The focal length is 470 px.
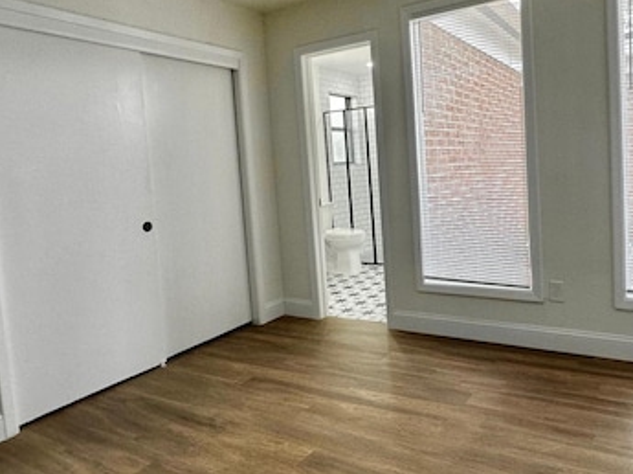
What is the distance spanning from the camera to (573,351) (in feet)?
9.03

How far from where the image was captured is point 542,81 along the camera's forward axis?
2.58 m

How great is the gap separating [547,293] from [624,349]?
53cm

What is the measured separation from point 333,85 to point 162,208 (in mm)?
3176

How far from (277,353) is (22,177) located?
179 centimetres

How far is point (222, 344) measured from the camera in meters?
3.68

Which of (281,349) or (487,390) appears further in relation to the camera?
(281,349)

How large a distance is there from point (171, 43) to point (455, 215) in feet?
7.35

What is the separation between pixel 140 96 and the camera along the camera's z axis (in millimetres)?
3149

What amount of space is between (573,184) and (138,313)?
279cm

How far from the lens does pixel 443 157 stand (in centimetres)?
318

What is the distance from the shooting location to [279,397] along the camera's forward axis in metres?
2.73

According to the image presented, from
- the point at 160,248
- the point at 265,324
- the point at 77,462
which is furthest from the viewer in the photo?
the point at 265,324

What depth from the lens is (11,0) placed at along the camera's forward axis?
101 inches

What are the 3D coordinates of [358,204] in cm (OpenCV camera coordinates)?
(60, -44, 613)

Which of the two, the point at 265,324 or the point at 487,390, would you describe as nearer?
the point at 487,390

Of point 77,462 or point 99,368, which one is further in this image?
point 99,368

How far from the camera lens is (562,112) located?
2.54 m

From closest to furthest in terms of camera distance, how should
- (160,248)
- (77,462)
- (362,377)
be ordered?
(77,462) → (362,377) → (160,248)

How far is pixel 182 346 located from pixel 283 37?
2.44 metres

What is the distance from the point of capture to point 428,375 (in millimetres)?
2747

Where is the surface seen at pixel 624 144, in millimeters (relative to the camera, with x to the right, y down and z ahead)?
(1752, -524, 2384)

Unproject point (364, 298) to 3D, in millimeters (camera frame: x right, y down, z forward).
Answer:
(499, 575, 4579)
